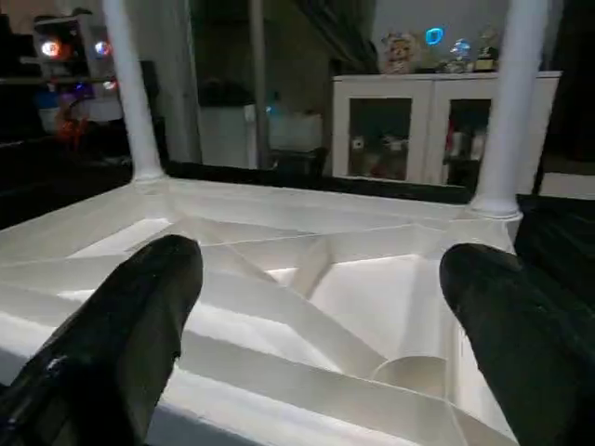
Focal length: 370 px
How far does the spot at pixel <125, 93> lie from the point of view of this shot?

Estimated at 53.4 cm.

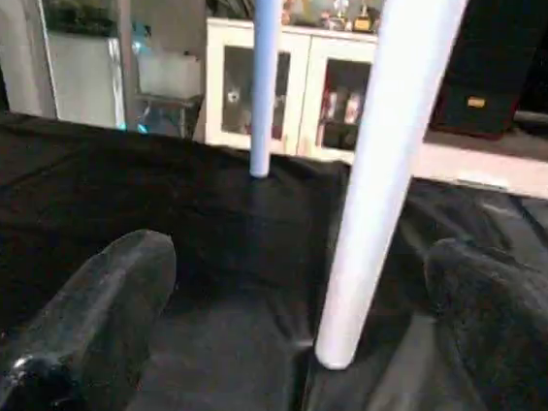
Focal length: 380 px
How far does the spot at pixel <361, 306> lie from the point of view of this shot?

Estimated at 24.7 cm.

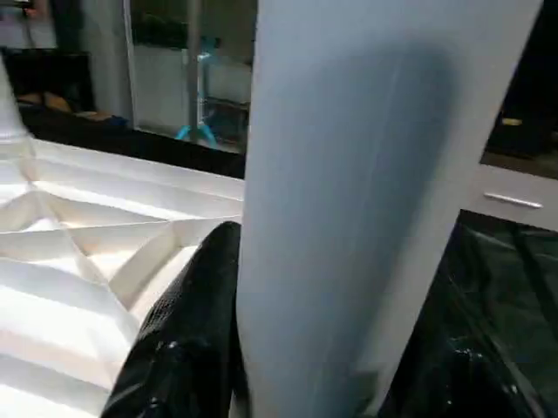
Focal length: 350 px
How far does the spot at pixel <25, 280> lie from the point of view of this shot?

Estimated at 30.0 cm.

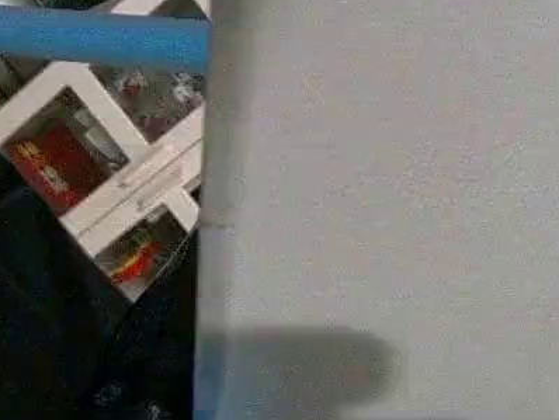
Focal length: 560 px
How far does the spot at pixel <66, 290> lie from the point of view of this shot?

Estimated at 54.0 cm.

